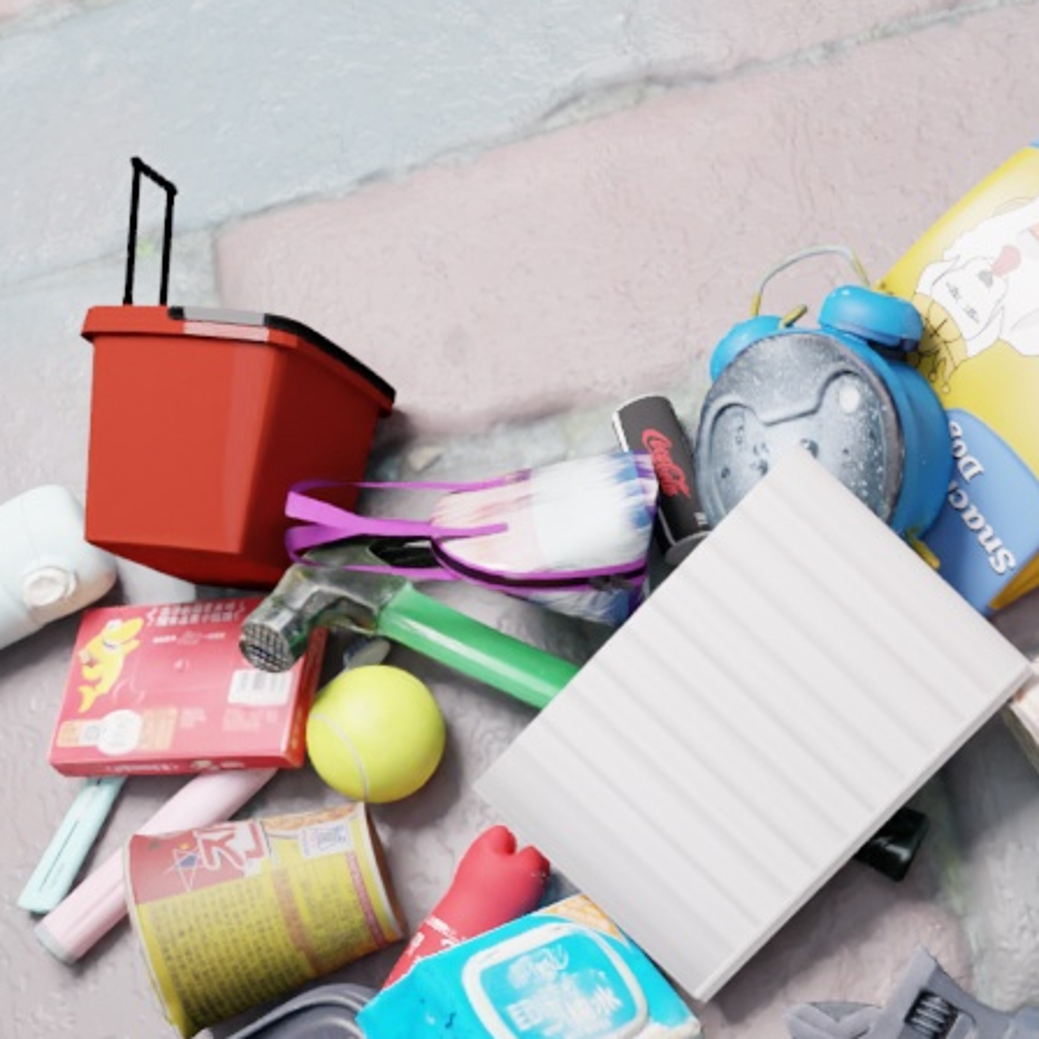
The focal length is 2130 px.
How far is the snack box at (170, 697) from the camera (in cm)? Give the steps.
Opposite edges: (63, 690), (317, 683)
True size across the line of sight: about 12.6 cm
Apparent size = sqrt((317 - 63)^2 + (690 - 683)^2) = 254 px
Distance from the camera = focal length * true size / apparent size = 2130 * 12.6 / 254 = 105.7 cm
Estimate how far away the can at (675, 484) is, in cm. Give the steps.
Opposite edges: (639, 397), (683, 558)
True size across the line of sight: about 8.2 cm
Apparent size = sqrt((683 - 639)^2 + (558 - 397)^2) = 167 px
Distance from the camera = focal length * true size / apparent size = 2130 * 8.2 / 167 = 104.6 cm
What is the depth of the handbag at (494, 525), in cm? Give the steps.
Opposite edges: (289, 492), (648, 563)
True size across the line of sight: about 17.0 cm
Apparent size = sqrt((648 - 289)^2 + (563 - 492)^2) = 366 px
Distance from the camera = focal length * true size / apparent size = 2130 * 17.0 / 366 = 98.9 cm
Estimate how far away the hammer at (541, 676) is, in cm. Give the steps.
Opposite edges: (266, 598), (929, 820)
True size across the line of sight: about 32.5 cm
Apparent size = sqrt((929 - 266)^2 + (820 - 598)^2) = 699 px
Distance from the camera = focal length * true size / apparent size = 2130 * 32.5 / 699 = 99.0 cm
